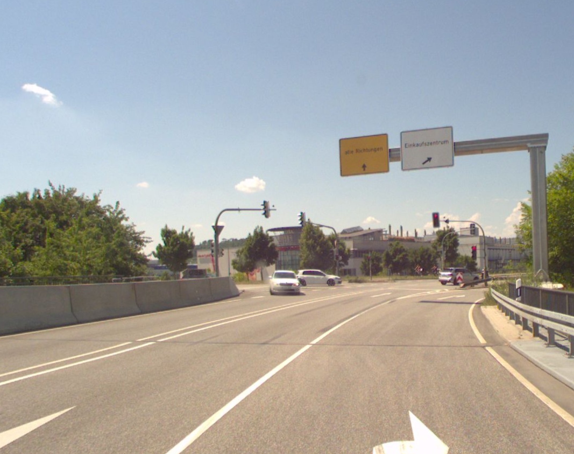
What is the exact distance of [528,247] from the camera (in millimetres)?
27103

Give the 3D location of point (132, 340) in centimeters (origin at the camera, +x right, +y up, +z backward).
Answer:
(-346, -262, -1243)

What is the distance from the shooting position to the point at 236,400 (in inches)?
247

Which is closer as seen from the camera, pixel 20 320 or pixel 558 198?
pixel 20 320

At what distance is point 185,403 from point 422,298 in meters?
24.2

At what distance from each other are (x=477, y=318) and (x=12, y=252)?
56.5 ft

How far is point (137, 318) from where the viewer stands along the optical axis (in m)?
18.3

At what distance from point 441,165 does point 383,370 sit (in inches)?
768

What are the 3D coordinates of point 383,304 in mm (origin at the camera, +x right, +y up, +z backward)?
(4726, -3646, -24373)

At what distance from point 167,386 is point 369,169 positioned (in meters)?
21.7

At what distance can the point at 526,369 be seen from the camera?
7.69m

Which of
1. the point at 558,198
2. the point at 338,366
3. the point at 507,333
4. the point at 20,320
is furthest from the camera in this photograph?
the point at 558,198

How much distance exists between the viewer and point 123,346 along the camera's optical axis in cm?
1146

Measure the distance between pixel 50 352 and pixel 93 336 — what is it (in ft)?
8.15

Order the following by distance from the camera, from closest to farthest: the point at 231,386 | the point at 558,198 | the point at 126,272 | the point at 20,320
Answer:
the point at 231,386, the point at 20,320, the point at 558,198, the point at 126,272

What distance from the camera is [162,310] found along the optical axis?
69.6 ft

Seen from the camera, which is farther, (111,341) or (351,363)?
(111,341)

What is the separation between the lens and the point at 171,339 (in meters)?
12.4

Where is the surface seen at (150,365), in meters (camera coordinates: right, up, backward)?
(-2.22, -2.31, -9.01)

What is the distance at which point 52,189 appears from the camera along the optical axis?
34.8 m

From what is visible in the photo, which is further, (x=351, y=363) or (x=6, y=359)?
(x=6, y=359)

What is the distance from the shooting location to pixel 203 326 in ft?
49.6

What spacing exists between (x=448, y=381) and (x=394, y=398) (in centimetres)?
122
